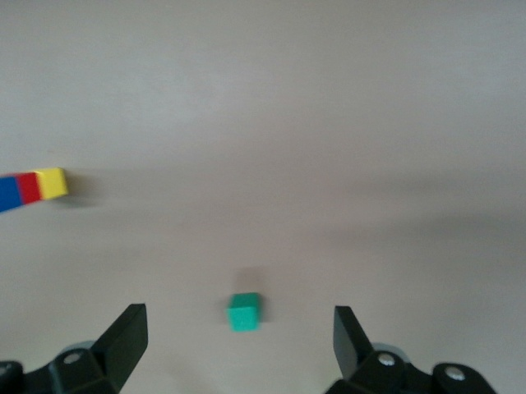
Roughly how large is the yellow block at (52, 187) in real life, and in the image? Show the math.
Real size ≈ 5.1 cm
Opposite edges: (47, 169), (55, 197)
Size in pixels = sqrt((55 - 47)^2 + (197 - 169)^2) = 29 px
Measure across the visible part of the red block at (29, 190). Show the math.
Real size ≈ 4.8 cm
Opposite edges: (24, 173), (33, 202)
Size in pixels = sqrt((33 - 24)^2 + (202 - 173)^2) = 30 px
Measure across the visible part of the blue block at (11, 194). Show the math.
Real size ≈ 4.9 cm
Opposite edges: (11, 176), (11, 208)
Size in pixels = 208 - 176 = 32 px
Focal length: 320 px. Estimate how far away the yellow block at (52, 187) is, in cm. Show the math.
Depth = focal length * real size / size in pixels = 320 * 5.1 / 29 = 56.3 cm
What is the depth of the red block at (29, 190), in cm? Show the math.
Depth = focal length * real size / size in pixels = 320 * 4.8 / 30 = 51.2 cm
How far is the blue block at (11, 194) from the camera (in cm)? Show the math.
Depth = focal length * real size / size in pixels = 320 * 4.9 / 32 = 49.0 cm
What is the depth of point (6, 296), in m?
0.673
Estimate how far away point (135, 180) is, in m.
0.573
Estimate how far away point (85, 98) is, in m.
0.544
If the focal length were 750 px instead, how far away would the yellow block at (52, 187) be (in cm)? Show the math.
Depth = focal length * real size / size in pixels = 750 * 5.1 / 29 = 131.9 cm
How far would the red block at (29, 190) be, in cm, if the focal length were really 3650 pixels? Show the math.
Depth = focal length * real size / size in pixels = 3650 * 4.8 / 30 = 584.0 cm
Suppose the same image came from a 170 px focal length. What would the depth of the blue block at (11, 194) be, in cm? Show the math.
Depth = focal length * real size / size in pixels = 170 * 4.9 / 32 = 26.0 cm
